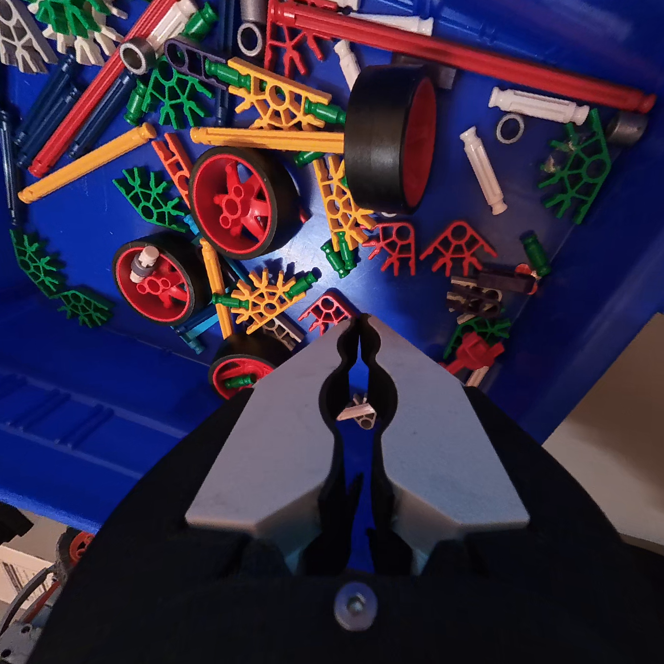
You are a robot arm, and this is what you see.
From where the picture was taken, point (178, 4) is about 14.1 cm away.
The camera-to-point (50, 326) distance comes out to 22.3 cm.
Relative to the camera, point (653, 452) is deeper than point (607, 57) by 7.2 cm.
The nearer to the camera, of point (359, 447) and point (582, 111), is point (582, 111).
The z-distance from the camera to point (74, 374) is 20.1 cm.
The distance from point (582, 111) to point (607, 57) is 1.6 cm.
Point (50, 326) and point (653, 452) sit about 34.8 cm from each other.
